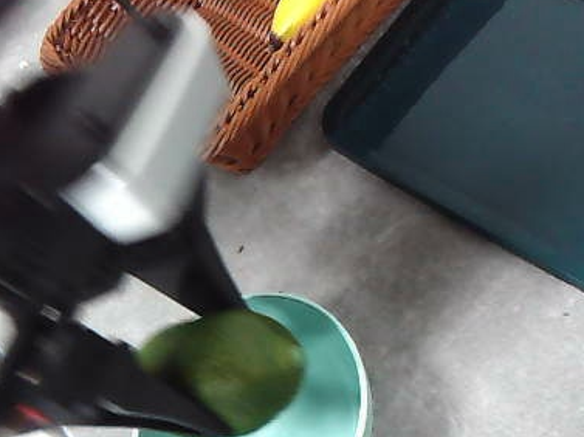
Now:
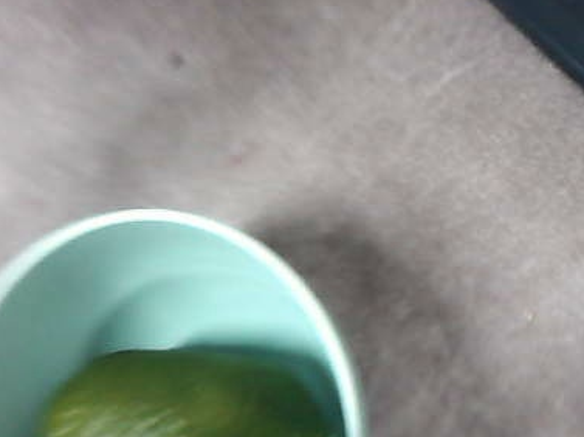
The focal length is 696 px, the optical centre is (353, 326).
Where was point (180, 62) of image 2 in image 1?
[244, 250]
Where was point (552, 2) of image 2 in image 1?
[436, 187]
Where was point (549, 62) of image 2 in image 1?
[440, 215]
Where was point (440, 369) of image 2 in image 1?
[409, 377]
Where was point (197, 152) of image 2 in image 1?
[257, 293]
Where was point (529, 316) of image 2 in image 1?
[453, 338]
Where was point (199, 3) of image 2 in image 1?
[252, 220]
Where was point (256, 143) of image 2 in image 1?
[290, 281]
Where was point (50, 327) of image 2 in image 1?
hidden
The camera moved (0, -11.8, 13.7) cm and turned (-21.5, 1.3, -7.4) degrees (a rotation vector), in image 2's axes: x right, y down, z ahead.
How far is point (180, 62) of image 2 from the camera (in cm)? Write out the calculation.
Same point in image 1: (244, 250)
Lens distortion: small
Without the rotation = (244, 250) rotated by (21.5, -1.3, 7.4) degrees = (243, -57)
Shift in y = -57 - 62 = -119 px
Pixels from centre = -57 - 326 = -383 px
Depth = (focal length · move down - pixels from centre · move ahead) / shift = (696 · (-11.8) - (-383) · 13.7) / (-119) = (-8212.8 - (-5247.1)) / (-119) = -2965.7 / (-119) = 24.9 cm
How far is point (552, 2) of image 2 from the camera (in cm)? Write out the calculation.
Same point in image 1: (436, 187)
Lens distortion: small
Without the rotation = (436, 187) rotated by (21.5, -1.3, 7.4) degrees = (471, -107)
Shift in y = -107 - 2 = -109 px
Pixels from centre = -107 - 326 = -433 px
Depth = (focal length · move down - pixels from centre · move ahead) / shift = (696 · (-11.8) - (-433) · 13.7) / (-109) = (-8212.8 - (-5932.1)) / (-109) = -2280.7 / (-109) = 20.9 cm
